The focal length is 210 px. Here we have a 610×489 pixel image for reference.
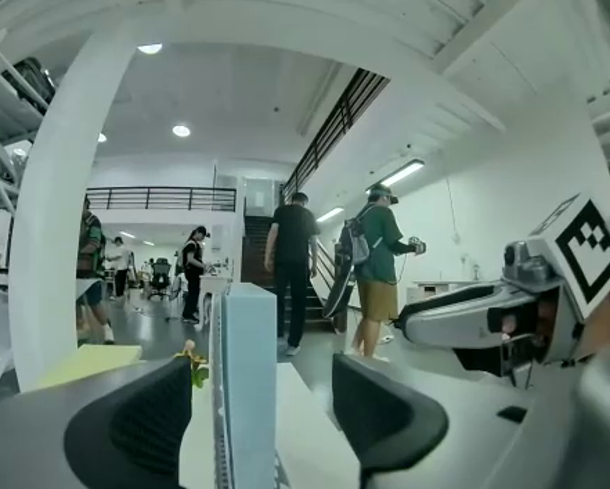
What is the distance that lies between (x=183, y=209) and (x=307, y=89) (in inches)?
203.89

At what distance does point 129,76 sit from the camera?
309.8 cm

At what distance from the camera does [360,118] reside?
2581mm

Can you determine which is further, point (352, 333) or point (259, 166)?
point (259, 166)

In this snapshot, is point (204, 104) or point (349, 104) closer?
point (349, 104)

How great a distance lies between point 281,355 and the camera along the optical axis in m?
2.00

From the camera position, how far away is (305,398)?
1.589ft

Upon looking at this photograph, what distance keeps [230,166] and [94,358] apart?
24.160 ft

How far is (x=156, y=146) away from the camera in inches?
221.50

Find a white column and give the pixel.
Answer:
(64, 215)

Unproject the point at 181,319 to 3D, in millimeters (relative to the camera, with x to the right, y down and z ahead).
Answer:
(-1991, 1249, 2923)

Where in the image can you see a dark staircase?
[256, 248]

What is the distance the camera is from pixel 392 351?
2.21 m

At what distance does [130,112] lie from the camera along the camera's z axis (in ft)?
13.60

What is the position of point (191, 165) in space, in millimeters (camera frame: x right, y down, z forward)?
(-3771, -2777, 6220)

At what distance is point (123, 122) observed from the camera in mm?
4338

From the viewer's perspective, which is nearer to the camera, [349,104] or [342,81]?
[349,104]

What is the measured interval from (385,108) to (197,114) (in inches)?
220.80

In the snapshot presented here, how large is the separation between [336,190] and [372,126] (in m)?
1.88
